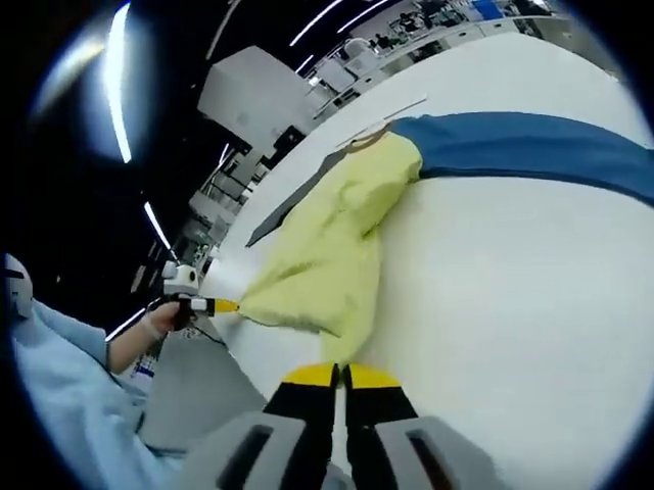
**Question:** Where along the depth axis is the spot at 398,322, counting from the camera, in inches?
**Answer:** 6.3

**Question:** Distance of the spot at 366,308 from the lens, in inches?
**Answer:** 6.8

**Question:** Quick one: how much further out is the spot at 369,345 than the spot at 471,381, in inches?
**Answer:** 2.7

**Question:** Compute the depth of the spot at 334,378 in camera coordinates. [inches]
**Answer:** 3.7

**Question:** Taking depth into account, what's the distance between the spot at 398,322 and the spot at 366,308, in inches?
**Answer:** 1.1

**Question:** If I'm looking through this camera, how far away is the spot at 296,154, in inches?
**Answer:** 40.1

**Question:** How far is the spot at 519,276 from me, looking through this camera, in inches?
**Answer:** 4.1

